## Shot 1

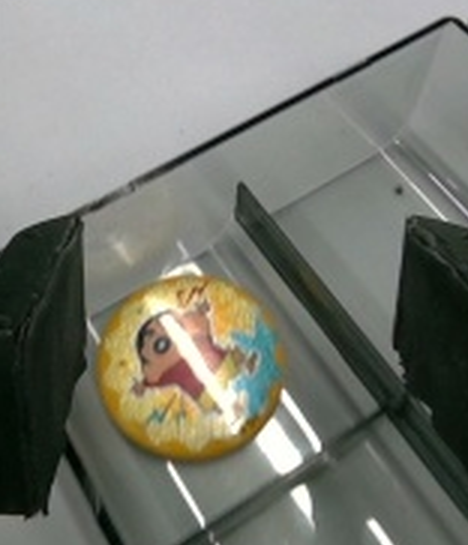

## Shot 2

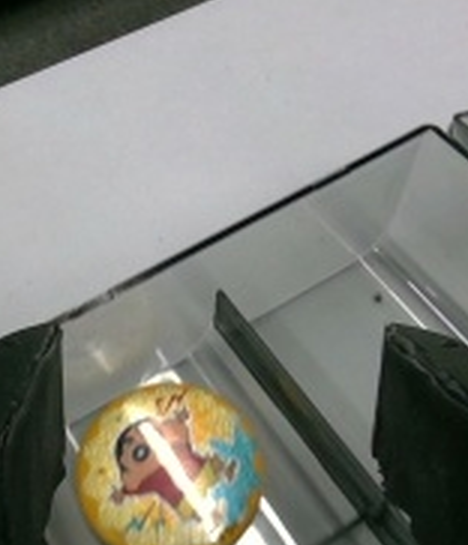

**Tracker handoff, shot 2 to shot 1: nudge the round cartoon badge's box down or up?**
Up.

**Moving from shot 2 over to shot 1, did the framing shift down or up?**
Down.

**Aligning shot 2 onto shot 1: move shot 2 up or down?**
Up.

